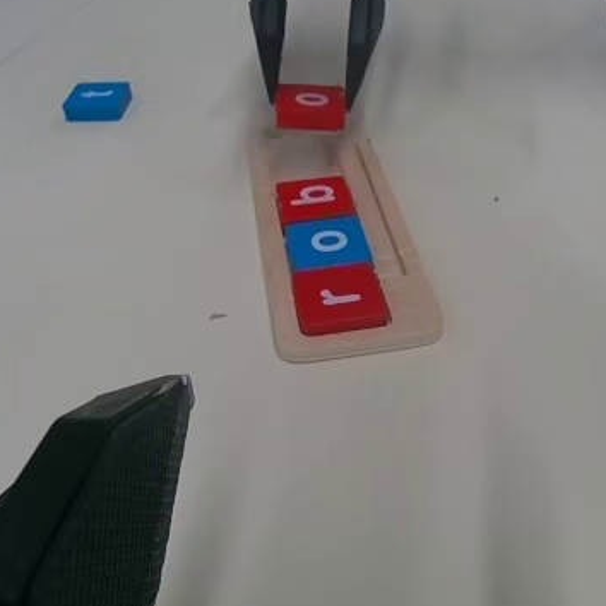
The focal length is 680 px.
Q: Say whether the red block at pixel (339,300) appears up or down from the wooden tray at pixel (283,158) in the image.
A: down
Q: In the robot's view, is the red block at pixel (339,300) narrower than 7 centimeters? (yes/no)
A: yes
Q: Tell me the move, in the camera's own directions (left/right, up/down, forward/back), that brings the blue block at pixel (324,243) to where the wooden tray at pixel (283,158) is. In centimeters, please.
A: left by 2.6 centimeters, up by 5.3 centimeters and forward by 6.5 centimeters
